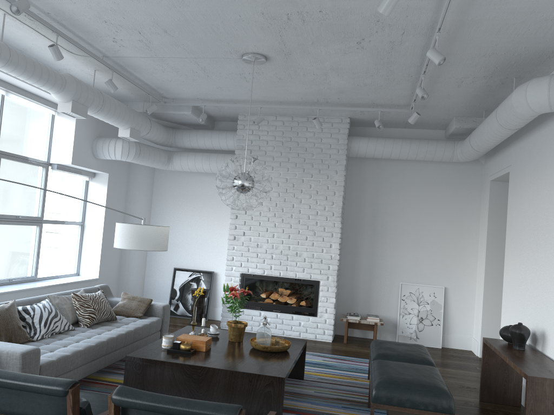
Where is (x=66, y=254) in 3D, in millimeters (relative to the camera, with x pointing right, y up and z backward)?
(-17111, -3810, -39058)

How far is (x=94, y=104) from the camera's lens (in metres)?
5.48

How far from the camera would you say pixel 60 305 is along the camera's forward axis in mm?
4718

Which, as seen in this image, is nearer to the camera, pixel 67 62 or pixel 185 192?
pixel 67 62

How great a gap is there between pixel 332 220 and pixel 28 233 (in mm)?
22266

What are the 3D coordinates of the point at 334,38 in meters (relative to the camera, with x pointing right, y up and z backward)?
(0.50, 1.48, -4.19)

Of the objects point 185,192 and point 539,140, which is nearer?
point 539,140

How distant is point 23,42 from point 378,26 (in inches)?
141

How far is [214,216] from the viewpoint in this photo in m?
7.81

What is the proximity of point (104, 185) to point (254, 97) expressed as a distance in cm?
273

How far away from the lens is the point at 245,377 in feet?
12.1

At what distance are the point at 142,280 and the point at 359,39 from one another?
5450 millimetres

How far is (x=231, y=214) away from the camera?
23.5 ft

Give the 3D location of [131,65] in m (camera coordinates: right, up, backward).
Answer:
(-1.63, 1.60, -5.37)

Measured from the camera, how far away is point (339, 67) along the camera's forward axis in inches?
194

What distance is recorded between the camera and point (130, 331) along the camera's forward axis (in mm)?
4772

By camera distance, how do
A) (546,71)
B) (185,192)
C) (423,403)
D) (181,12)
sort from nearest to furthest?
(423,403) < (181,12) < (546,71) < (185,192)

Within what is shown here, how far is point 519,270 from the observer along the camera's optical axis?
16.8ft

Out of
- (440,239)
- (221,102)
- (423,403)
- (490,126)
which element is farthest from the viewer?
(440,239)

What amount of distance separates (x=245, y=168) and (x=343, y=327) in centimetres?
359

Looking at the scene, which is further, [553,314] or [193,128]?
[193,128]

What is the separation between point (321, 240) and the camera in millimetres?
6873

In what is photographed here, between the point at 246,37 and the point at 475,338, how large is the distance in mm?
5241
